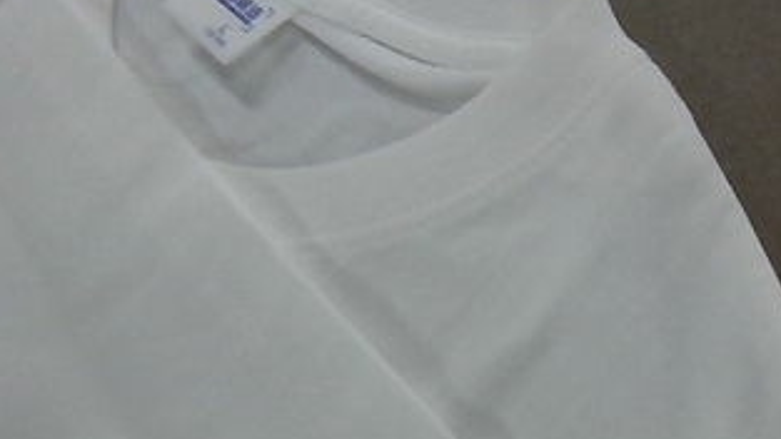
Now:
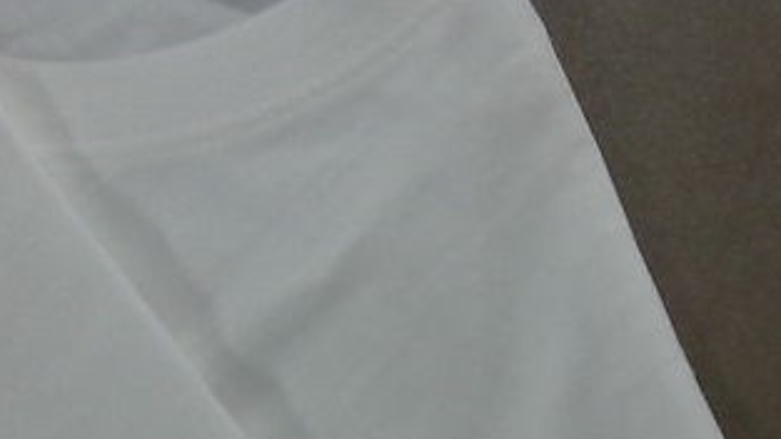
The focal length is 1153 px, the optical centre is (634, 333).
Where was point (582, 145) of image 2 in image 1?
[728, 207]
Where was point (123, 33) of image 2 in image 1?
[337, 139]
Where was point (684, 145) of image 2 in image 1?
out of view
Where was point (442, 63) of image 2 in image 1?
[605, 145]
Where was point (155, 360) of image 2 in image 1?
[404, 412]
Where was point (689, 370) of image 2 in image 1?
out of view
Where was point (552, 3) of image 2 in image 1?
[690, 83]
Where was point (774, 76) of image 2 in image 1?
out of view
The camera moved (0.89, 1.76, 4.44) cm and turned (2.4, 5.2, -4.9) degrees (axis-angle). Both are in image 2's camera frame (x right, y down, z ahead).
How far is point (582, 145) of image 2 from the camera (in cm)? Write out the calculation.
Same point in image 1: (728, 207)
Lens distortion: small
Corrected for the turn = (728, 207) rotated by (-2.4, -5.2, 4.9) degrees = (631, 260)
Shift in y = 260 - 145 = 115 px
Pixels from centre = 260 - 333 = -73 px
Depth = (focal length · move down - pixels from centre · move ahead) / shift = (1153 · 1.76 - (-73) · 4.44) / 115 = (2029.28 - (-324.12)) / 115 = 2353.4 / 115 = 20.5 cm
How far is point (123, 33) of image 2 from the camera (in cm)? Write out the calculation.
Same point in image 1: (337, 139)
Lens distortion: small
Corrected for the turn = (337, 139) rotated by (-2.4, -5.2, 4.9) degrees = (241, 154)
Shift in y = 154 - 33 = 121 px
Pixels from centre = 154 - 333 = -179 px
Depth = (focal length · move down - pixels from centre · move ahead) / shift = (1153 · 1.76 - (-179) · 4.44) / 121 = (2029.28 - (-794.76)) / 121 = 2824.04 / 121 = 23.3 cm
